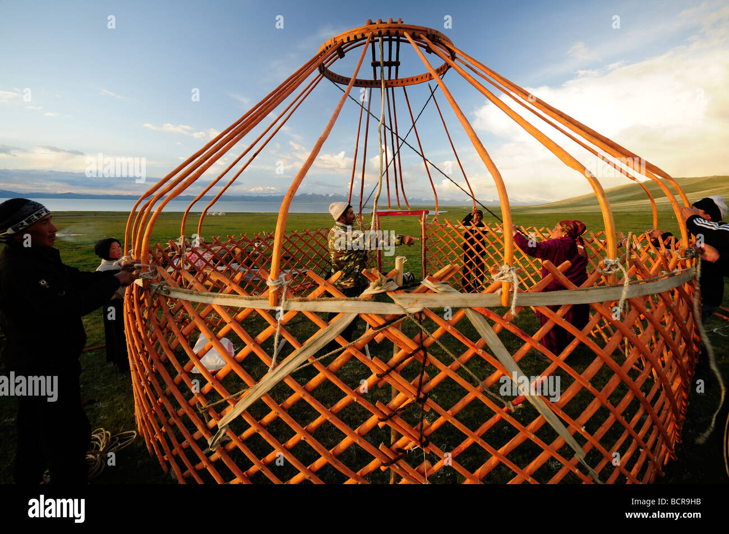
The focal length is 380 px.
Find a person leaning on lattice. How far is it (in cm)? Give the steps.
Position in the image: (354, 252)
Opposite edges: (347, 340), (350, 204)
Span in pixels = sqrt((350 - 347)^2 + (340 - 204)^2) = 136 px
Actual span: about 167.0 cm
Distance from the camera = focal length * actual span / span in pixels = 380 * 167.0 / 136 = 466.6 cm
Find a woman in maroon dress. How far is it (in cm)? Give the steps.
Position in the image: (575, 273)
Opposite edges: (558, 222), (564, 347)
Span in pixels = sqrt((564 - 558)^2 + (347 - 222)^2) = 125 px
Actual span: about 140.2 cm
Distance from the camera = focal length * actual span / span in pixels = 380 * 140.2 / 125 = 426.2 cm
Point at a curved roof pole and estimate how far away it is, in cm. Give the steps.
Position in the image: (488, 165)
Opposite edges: (423, 36), (508, 305)
Span in pixels = sqrt((508 - 423)^2 + (305 - 36)^2) = 282 px
Actual span: about 173.3 cm
Distance from the camera = focal length * actual span / span in pixels = 380 * 173.3 / 282 = 233.5 cm
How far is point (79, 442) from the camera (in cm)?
276.5
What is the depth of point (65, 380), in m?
2.68
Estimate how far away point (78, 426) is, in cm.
275.9
